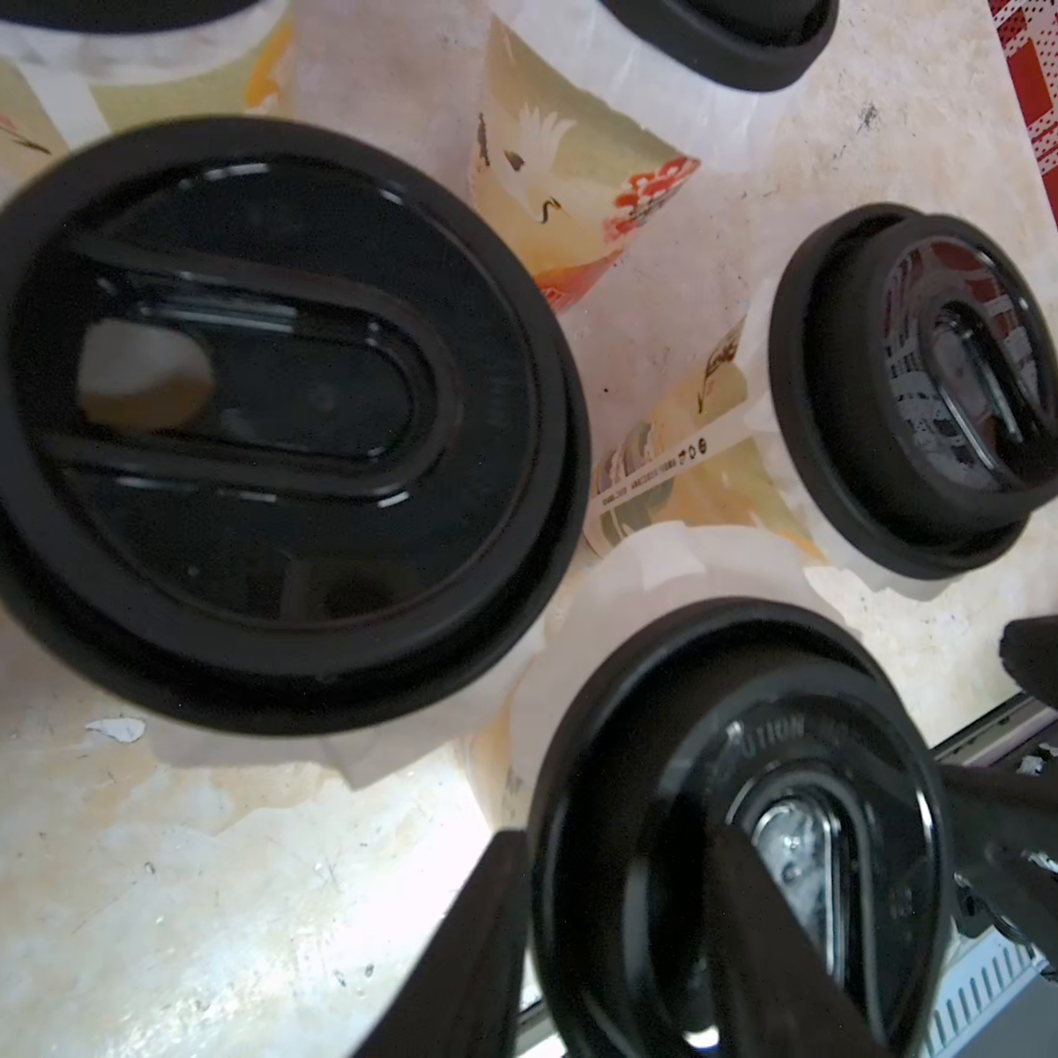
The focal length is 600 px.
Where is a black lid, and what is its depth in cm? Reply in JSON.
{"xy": [288, 556], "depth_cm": 7.7}
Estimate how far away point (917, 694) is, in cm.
37.2
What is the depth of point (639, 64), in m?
0.129
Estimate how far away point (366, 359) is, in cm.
8.5
